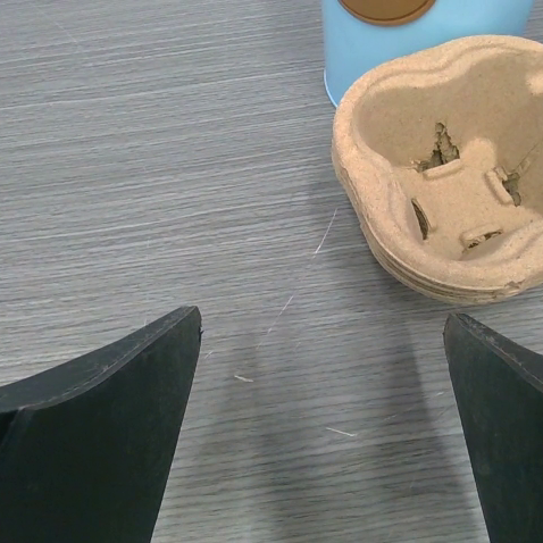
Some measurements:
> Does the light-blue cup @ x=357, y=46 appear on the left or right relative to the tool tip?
right
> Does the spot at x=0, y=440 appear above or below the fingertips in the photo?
below
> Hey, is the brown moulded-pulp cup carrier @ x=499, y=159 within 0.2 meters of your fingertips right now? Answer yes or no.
yes
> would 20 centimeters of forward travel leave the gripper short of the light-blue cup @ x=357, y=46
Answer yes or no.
no
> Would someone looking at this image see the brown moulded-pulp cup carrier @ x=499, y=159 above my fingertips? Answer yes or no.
yes
